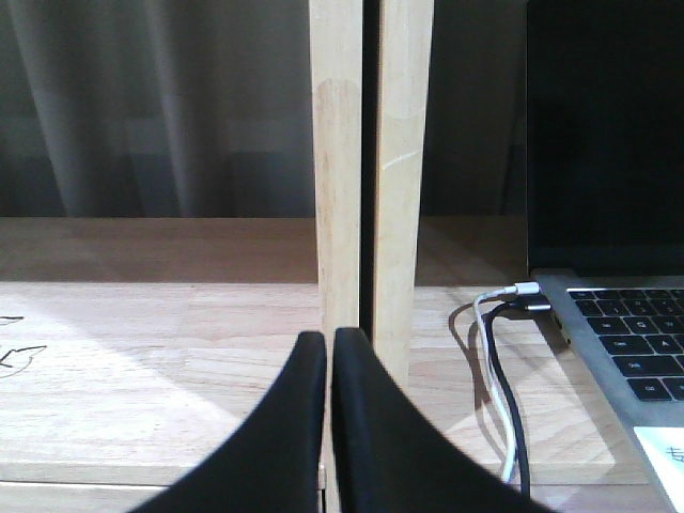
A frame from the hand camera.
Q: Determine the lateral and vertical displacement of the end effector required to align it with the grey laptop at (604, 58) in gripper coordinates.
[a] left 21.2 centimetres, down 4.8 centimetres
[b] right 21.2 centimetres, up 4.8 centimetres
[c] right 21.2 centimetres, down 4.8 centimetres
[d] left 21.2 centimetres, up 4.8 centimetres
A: [b]
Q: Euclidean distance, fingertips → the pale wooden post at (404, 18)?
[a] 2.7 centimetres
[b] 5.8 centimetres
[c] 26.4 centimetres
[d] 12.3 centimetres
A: [d]
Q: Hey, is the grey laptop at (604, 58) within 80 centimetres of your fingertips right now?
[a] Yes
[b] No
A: [a]
